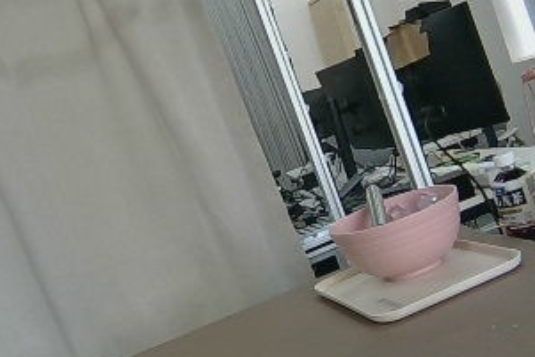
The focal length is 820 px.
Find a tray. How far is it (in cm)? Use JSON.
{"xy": [473, 263], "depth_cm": 113.9}
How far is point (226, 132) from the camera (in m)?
1.950
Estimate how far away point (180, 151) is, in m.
1.945
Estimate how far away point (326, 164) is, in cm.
200.6
